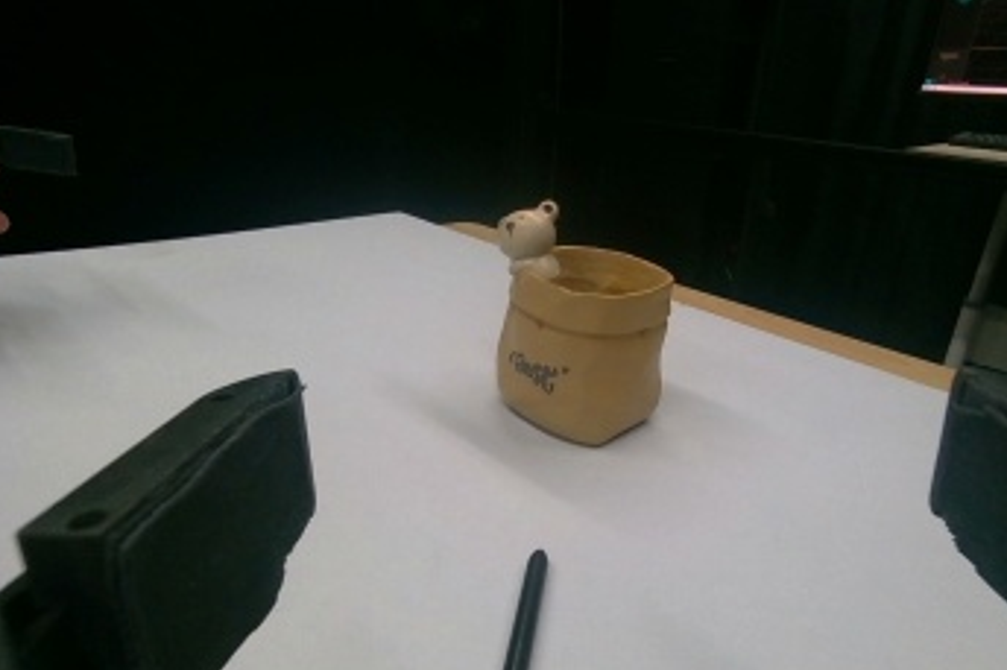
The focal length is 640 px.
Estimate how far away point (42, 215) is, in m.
1.055
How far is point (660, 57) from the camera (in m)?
1.486
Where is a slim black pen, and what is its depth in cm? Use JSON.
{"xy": [522, 633], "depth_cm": 19.7}
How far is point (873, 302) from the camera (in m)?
1.980
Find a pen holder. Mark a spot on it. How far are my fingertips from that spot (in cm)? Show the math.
Where the fingertips would meet: at (611, 385), depth ≈ 11.2 cm
Pen holder: at (581, 340), depth ≈ 28.3 cm
Forward = object depth - fingertip depth = 28.3 - 11.2 = 17.1 cm
Right of the fingertips ≈ 0.0 cm
Down from the fingertips ≈ -1.0 cm
Total distance = sqrt(forward^2 + right^2 + down^2) = sqrt(17.1^2 + 0.0^2 + (-1.0)^2) = 17.1 cm
